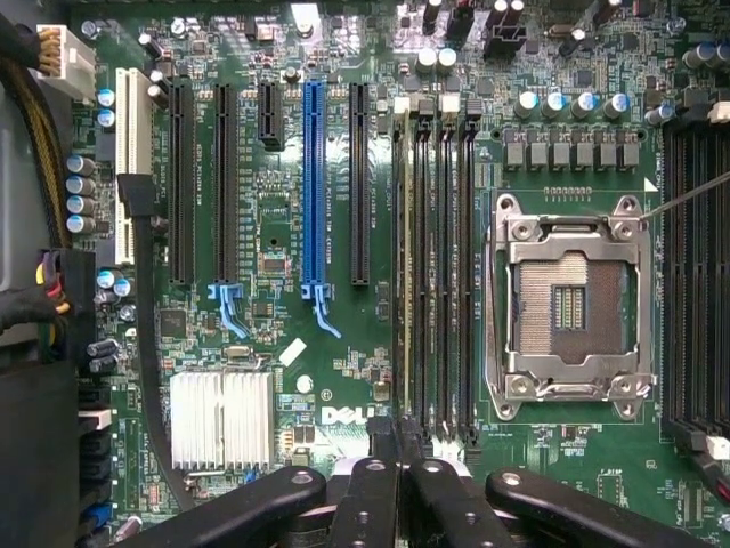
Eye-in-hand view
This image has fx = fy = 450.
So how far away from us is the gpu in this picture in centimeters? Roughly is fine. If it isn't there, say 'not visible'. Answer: not visible
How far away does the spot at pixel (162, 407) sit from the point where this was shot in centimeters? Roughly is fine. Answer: Roughly 21 cm from the viewpoint.
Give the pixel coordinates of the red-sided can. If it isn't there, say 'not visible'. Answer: not visible
